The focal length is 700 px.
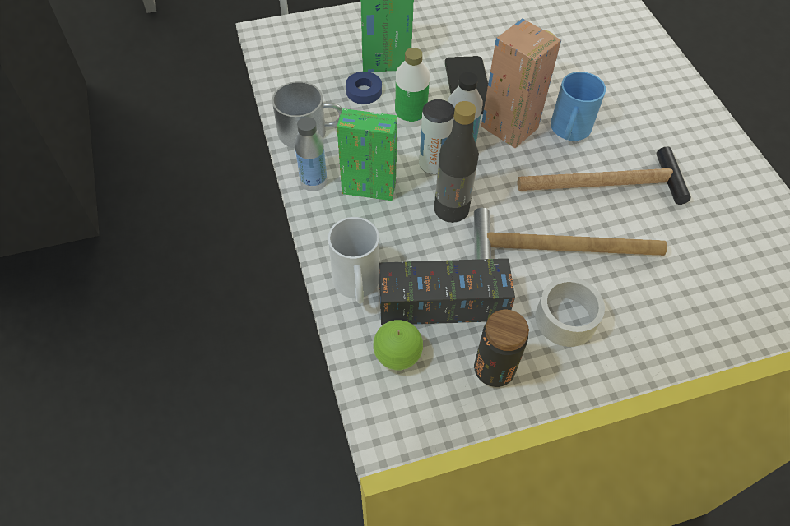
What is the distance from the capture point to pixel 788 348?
3.439 feet

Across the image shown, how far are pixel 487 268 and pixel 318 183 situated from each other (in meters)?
0.340

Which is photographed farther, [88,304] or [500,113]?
[88,304]

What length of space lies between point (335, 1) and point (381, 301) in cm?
220.8

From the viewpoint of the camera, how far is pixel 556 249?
3.693 ft

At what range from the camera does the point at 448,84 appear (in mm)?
1351

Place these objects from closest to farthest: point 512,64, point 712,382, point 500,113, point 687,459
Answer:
point 712,382 → point 687,459 → point 512,64 → point 500,113

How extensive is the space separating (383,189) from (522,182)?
238mm

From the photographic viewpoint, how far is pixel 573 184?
119.5 centimetres

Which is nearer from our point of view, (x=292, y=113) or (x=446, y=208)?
(x=446, y=208)

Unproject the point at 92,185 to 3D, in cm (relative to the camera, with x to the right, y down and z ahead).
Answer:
(-98.8, -25.4, 227.9)

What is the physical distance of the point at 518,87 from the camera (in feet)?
3.794

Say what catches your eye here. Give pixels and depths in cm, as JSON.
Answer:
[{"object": "mug", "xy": [298, 104], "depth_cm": 127.6}, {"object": "can", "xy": [434, 132], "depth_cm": 113.4}]

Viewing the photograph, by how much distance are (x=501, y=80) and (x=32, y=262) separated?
165.1 cm

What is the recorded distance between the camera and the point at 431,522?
0.889 metres

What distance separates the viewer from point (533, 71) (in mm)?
1113

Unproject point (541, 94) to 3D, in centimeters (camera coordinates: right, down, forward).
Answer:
(25.0, -29.0, 119.6)

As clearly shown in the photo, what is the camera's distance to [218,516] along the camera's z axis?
1744mm
